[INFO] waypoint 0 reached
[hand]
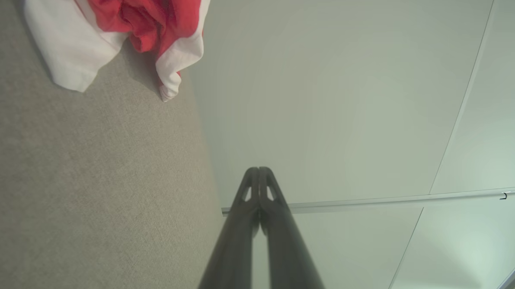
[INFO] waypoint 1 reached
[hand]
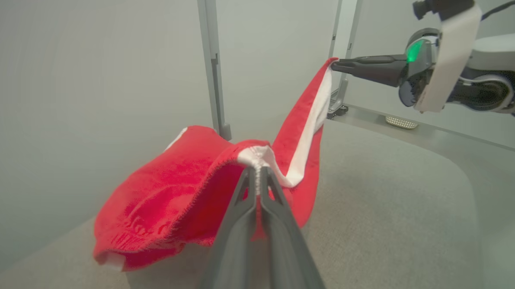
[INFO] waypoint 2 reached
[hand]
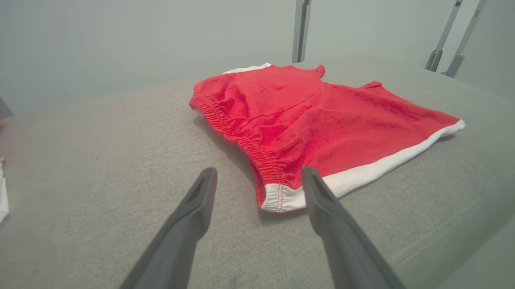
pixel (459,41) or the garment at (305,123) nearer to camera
garment at (305,123)
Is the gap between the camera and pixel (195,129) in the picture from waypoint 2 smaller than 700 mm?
Yes.
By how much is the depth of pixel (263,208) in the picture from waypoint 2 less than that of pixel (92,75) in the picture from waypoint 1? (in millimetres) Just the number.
276
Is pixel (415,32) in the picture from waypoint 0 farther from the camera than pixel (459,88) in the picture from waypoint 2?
Yes.
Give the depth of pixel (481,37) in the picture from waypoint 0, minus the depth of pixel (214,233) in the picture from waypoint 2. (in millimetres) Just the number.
397
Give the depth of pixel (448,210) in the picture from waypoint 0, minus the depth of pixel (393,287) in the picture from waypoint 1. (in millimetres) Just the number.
736
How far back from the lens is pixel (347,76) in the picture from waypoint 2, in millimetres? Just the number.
435
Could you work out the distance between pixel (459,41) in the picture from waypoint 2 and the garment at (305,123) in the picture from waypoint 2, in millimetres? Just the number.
1455
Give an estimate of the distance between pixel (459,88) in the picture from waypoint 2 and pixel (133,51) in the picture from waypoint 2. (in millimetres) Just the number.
836
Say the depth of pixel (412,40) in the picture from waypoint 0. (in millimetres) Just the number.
611
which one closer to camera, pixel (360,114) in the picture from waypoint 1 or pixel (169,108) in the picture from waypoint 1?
pixel (169,108) in the picture from waypoint 1
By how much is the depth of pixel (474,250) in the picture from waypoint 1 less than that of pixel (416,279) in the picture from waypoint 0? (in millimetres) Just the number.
910
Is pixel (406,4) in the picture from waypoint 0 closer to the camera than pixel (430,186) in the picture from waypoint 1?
No.
